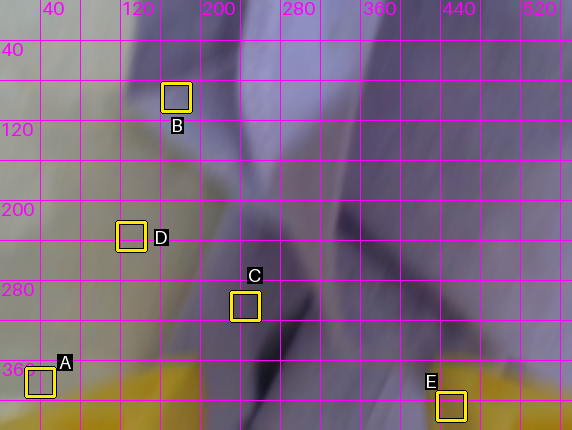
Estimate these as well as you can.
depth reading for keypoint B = 102 millimeters.
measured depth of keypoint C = 122 millimeters.
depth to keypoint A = 116 millimeters.
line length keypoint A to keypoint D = 36 millimeters.
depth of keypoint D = 117 millimeters.
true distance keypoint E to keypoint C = 55 millimeters.
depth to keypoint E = 79 millimeters.
